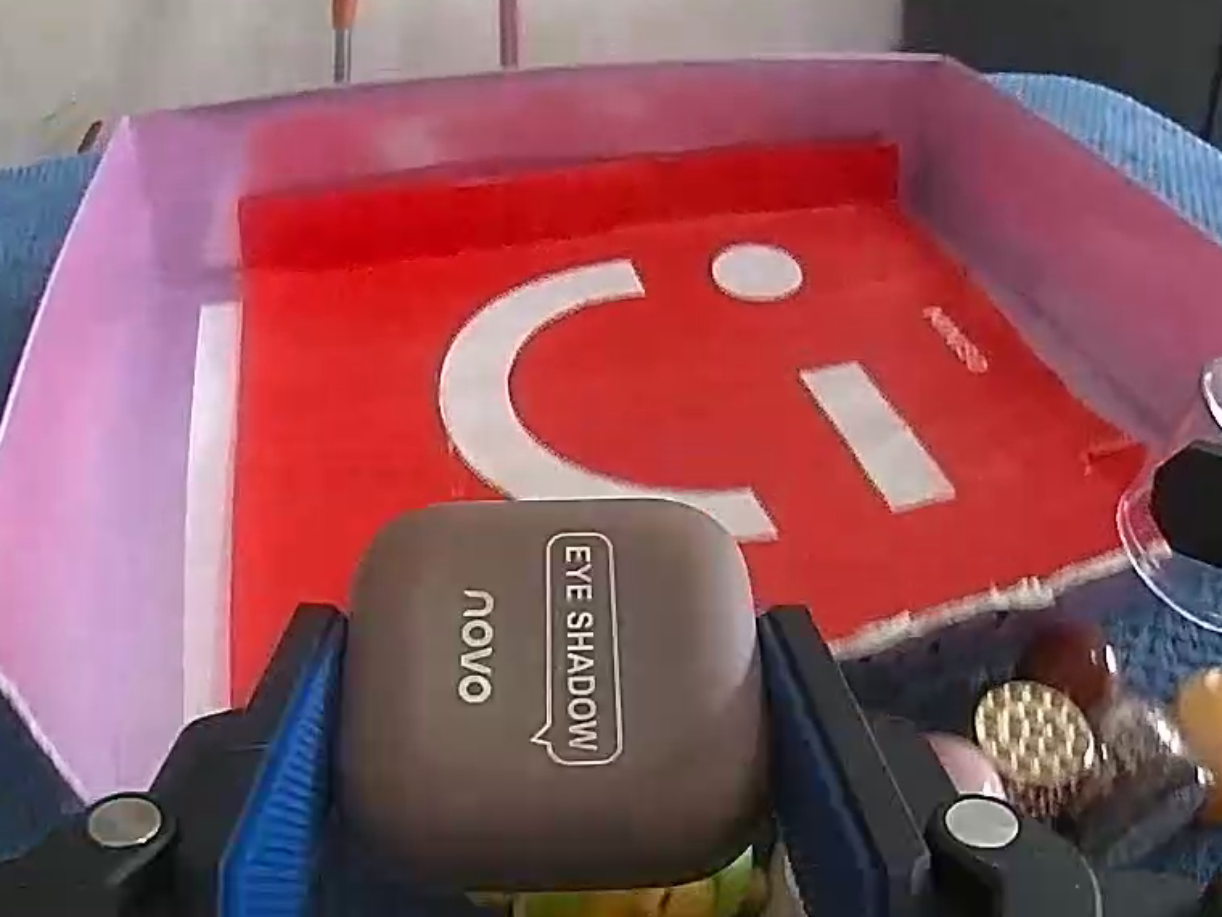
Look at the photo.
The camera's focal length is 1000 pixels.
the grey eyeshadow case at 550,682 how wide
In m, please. 0.046 meters
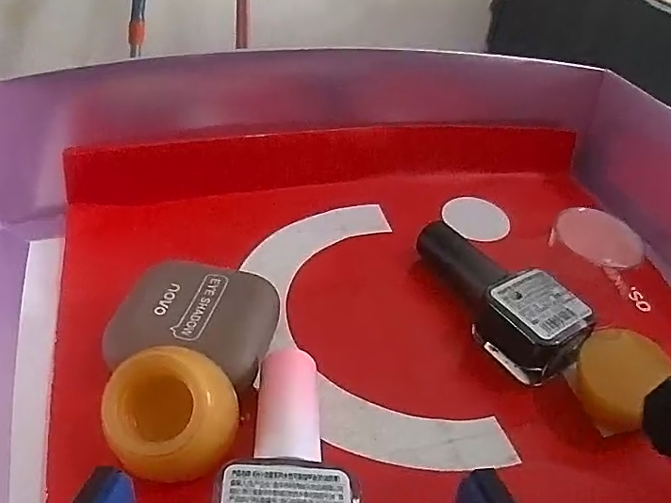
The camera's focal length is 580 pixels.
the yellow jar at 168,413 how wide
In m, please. 0.035 meters
